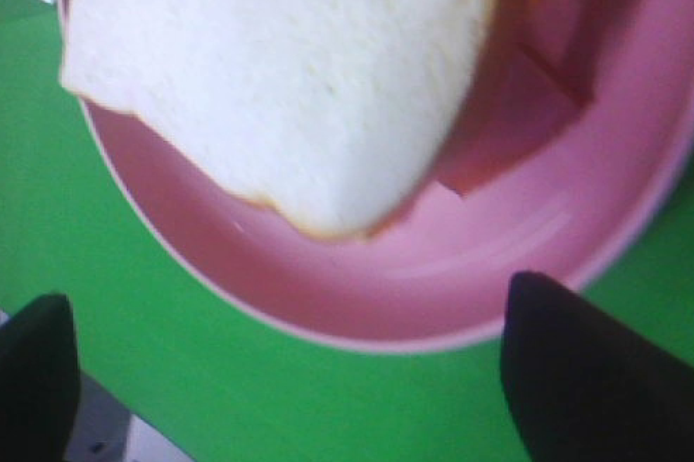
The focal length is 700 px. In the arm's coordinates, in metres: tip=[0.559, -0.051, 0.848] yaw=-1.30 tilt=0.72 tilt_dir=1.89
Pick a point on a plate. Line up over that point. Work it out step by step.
Plate: pixel (628, 21)
Going straight down, the gripper lands at: (499, 170)
Error right in the image ~ 0.022 m
Error up in the image ~ 0.041 m
Image right, in the arm's axes = (cos(yaw), sin(yaw)) = (cos(-1.30), sin(-1.30)) = (0.267, -0.964)
Image up, in the arm's axes = (-sin(yaw), cos(yaw)) = (0.964, 0.267)
Move = error right * image right + error up * image up = 0.022 * (0.267, -0.964) + 0.041 * (0.964, 0.267) = (0.045, -0.010) m
Goal = tip + move = (0.559, -0.051) + (0.045, -0.010) = (0.604, -0.061) m
Distance to move = sqrt(0.045**2 + (-0.010)**2) = 0.046 m
Lined up already (within 0.02 m)? 0.046 >= 0.02, so no
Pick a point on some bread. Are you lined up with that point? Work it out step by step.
Bread: pixel (299, 7)
Going straight down, the gripper lands at: (499, 170)
Error right in the image ~ -0.037 m
Error up in the image ~ 0.043 m
Image right, in the arm's axes = (cos(yaw), sin(yaw)) = (cos(-1.30), sin(-1.30)) = (0.267, -0.964)
Image up, in the arm's axes = (-sin(yaw), cos(yaw)) = (0.964, 0.267)
Move = error right * image right + error up * image up = -0.037 * (0.267, -0.964) + 0.043 * (0.964, 0.267) = (0.032, 0.047) m
Goal = tip + move = (0.559, -0.051) + (0.032, 0.047) = (0.591, -0.004) m
Distance to move = sqrt(0.032**2 + 0.047**2) = 0.057 m
Lined up (within 0.02 m)? 0.057 >= 0.02, so no
